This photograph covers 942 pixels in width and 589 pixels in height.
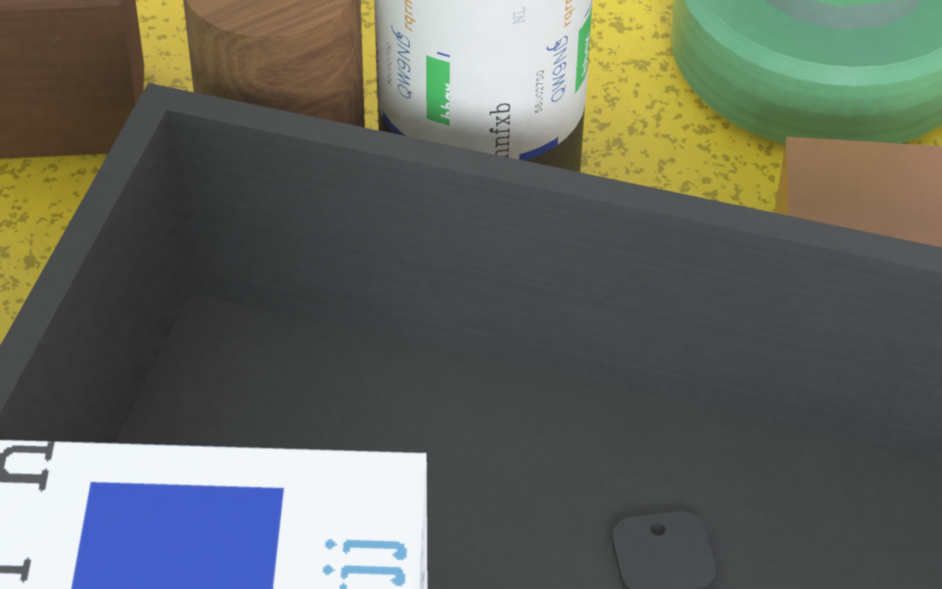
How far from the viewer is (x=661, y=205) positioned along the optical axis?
0.552 metres

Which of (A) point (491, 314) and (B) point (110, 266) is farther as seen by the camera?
(A) point (491, 314)

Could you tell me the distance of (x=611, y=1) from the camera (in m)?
0.719

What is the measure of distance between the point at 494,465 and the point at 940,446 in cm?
11.9

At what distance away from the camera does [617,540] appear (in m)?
0.568

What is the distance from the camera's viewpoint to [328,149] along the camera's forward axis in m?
0.567

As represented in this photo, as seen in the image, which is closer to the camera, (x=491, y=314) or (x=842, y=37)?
(x=491, y=314)

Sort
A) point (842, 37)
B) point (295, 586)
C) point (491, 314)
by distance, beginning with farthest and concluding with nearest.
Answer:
point (842, 37)
point (491, 314)
point (295, 586)

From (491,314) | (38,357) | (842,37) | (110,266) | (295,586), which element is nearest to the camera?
(295,586)

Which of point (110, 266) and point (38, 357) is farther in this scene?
point (110, 266)

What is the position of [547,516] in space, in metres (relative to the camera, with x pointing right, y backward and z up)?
(0.020, -0.576, -0.058)

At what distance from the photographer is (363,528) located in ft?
0.984

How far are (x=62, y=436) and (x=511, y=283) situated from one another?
0.410ft

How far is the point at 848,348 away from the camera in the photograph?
0.567 metres

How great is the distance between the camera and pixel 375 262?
595 millimetres

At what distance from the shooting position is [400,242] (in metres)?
0.586

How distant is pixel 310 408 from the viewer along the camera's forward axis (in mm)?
600

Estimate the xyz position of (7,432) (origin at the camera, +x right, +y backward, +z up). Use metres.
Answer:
(-0.108, -0.513, -0.032)

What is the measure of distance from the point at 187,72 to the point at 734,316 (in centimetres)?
21.5

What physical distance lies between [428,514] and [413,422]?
31mm

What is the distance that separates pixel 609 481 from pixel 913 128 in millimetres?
163

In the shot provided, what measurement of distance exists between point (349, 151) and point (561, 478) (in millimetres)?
104

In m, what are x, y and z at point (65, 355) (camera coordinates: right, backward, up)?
(-0.100, -0.540, -0.015)
